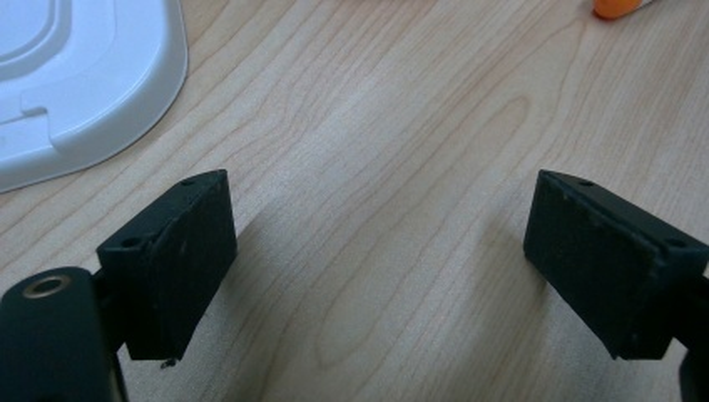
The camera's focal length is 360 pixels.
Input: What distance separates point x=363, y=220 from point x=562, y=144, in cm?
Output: 6.8
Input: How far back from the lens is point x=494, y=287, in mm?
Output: 96
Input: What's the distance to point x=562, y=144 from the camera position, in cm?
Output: 11.4
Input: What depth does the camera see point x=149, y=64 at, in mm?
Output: 110
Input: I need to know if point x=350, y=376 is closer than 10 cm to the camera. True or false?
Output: true
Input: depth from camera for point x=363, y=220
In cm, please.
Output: 10.3
